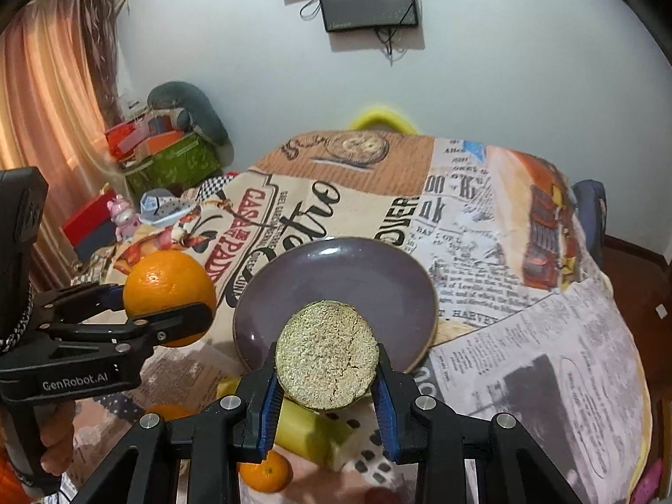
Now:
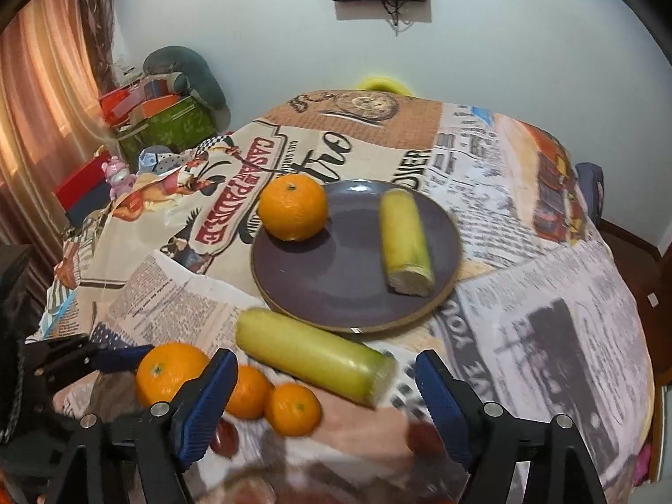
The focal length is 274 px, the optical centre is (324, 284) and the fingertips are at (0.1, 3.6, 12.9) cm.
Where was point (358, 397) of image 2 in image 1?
[320, 461]
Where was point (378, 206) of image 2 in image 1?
[349, 271]
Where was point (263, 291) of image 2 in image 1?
[242, 358]
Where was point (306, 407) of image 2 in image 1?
[274, 469]
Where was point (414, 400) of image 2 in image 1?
[377, 466]
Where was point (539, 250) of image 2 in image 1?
[525, 301]
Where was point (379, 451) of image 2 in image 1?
out of view
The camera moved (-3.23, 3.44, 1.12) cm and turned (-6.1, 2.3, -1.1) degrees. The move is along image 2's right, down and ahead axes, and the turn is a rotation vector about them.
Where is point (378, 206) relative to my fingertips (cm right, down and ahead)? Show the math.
Match in image 1: (349, 271)
Lens distortion: too large to triangulate
Estimated depth ≈ 27.8 cm
Right of the camera ≈ 5.6 cm
Down from the camera ≈ -8.2 cm
From the fingertips = (right, down, depth) - fingertips = (5.6, -8.2, 27.8) - (0.1, 3.6, 12.9) = (5.5, -11.8, 14.9) cm
Between the fingers? no
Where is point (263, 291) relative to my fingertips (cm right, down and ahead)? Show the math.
Match in image 1: (242, 358)
Lens distortion: too large to triangulate
Estimated depth ≈ 21.7 cm
Right of the camera ≈ -5.0 cm
Down from the camera ≈ 0.5 cm
From the fingertips = (right, down, depth) - fingertips = (-5.0, 0.5, 21.7) - (0.1, 3.6, 12.9) = (-5.1, -3.1, 8.8) cm
Between the fingers? no
